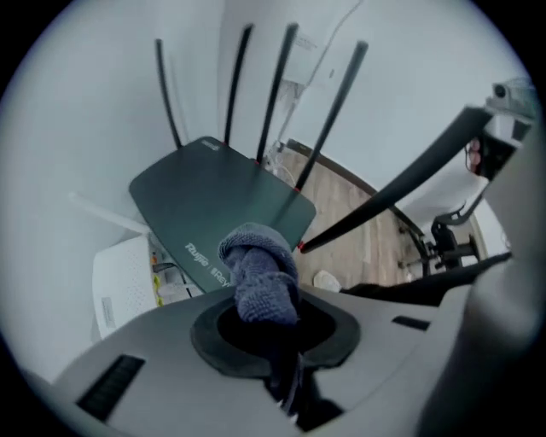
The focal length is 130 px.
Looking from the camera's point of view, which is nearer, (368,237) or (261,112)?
(261,112)

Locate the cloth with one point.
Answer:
(255, 268)

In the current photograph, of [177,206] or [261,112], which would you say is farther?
[261,112]

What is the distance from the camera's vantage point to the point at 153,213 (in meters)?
0.130

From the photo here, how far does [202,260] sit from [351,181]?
1.245 metres

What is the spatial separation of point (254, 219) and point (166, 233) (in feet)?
0.353

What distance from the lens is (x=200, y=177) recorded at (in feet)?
0.549

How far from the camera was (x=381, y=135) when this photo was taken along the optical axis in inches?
25.83

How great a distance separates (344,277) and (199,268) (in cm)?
78.2

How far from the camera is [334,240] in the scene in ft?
2.428

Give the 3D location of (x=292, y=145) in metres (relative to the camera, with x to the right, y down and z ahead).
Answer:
(0.154, -0.591, 0.952)

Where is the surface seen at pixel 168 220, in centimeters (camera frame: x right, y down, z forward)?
(-12.7, 0.2, 13.2)

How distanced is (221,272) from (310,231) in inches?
25.51

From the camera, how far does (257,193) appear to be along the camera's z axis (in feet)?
0.574

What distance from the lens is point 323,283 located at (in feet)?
1.865

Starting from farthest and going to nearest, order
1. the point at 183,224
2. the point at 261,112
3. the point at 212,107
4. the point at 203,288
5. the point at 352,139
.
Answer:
the point at 352,139, the point at 261,112, the point at 212,107, the point at 183,224, the point at 203,288

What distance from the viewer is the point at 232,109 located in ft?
0.540

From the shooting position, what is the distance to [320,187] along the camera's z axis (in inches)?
35.07
